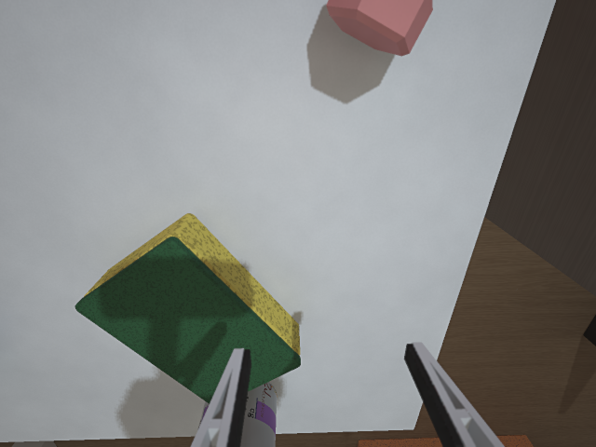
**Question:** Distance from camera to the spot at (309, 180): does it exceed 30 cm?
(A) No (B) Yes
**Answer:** (A) No

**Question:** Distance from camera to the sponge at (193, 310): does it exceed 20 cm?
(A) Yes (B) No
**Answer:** (B) No

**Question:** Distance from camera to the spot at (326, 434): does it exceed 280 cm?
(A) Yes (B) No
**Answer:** (B) No

